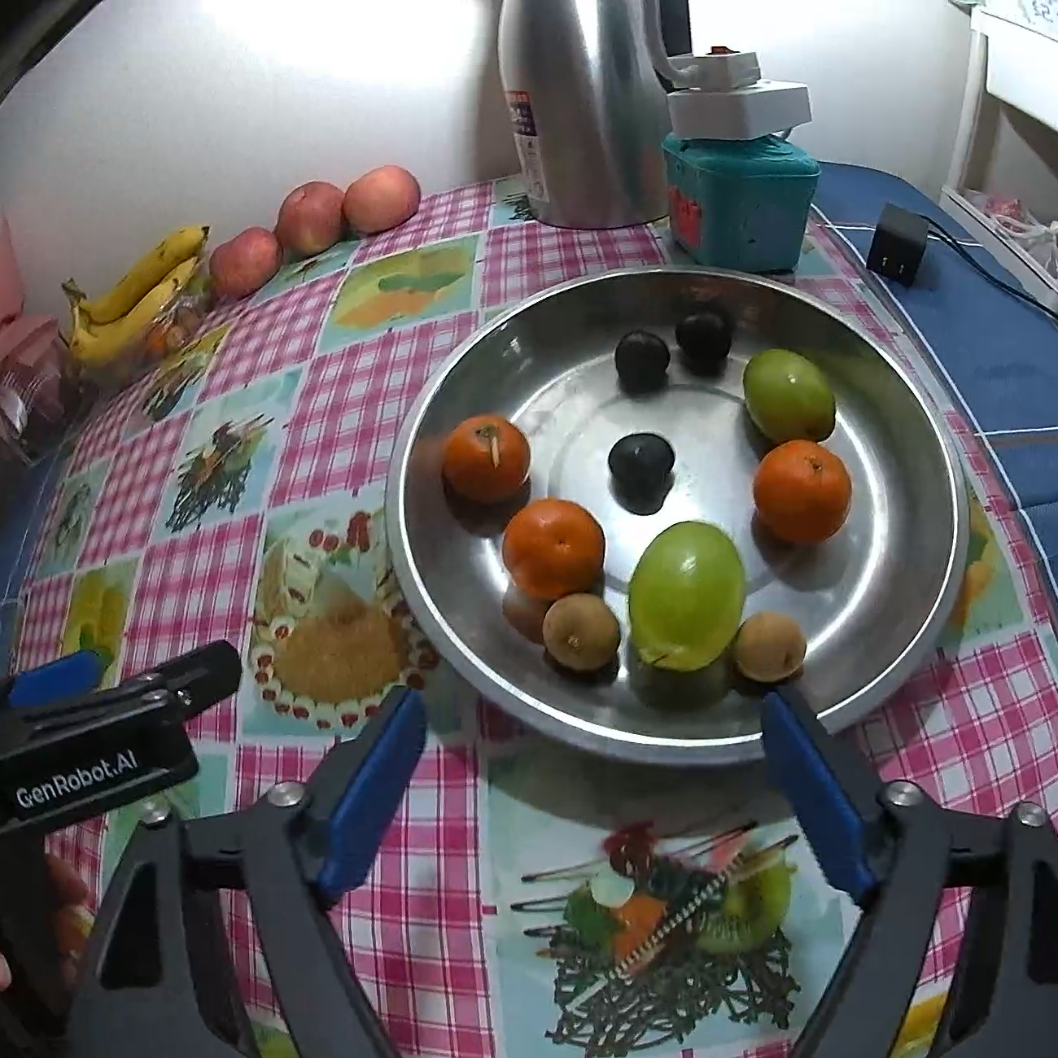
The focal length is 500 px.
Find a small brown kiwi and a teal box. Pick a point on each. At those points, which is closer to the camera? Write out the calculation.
Small brown kiwi: pixel (581, 630), depth ≈ 16.1 cm
Teal box: pixel (739, 196), depth ≈ 21.2 cm
Compare the depths: 16.1 < 21.2
Closer: small brown kiwi
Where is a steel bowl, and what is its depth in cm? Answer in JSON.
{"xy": [870, 596], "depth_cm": 17.1}
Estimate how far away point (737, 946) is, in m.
0.12
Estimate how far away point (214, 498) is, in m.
0.24
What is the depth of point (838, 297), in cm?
25.7
